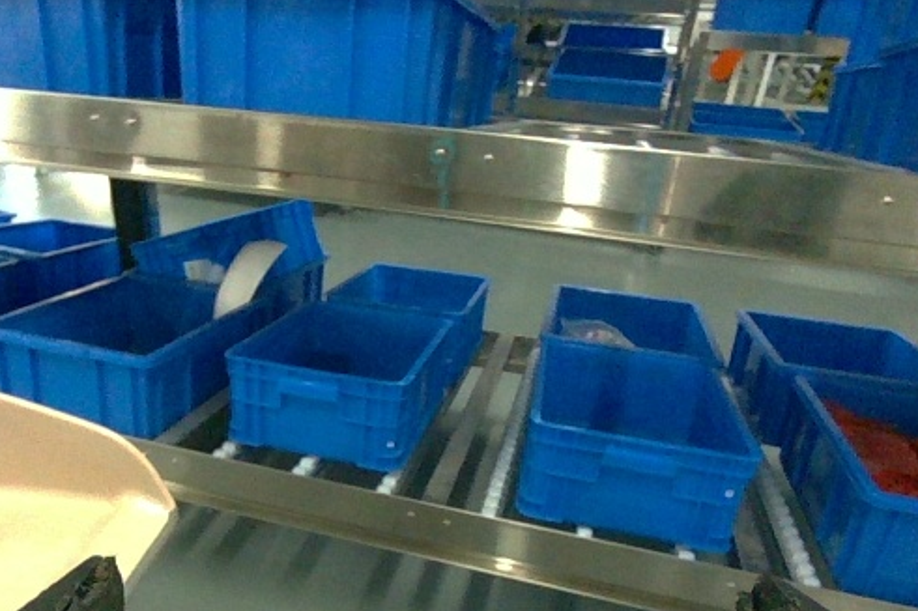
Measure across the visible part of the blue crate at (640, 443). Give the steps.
Physical size: about 31.1 cm
Endpoints: (530, 422), (756, 466)
Size in the image = sqrt((756 - 530)^2 + (466 - 422)^2) = 230 px
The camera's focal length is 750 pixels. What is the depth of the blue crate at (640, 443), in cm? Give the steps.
Depth = focal length * physical size / size in the image = 750 * 31.1 / 230 = 101.4 cm
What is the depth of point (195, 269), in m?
1.737
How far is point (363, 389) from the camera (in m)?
1.204
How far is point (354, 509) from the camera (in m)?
1.195
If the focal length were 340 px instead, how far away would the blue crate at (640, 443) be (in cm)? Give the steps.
Depth = focal length * physical size / size in the image = 340 * 31.1 / 230 = 46.0 cm
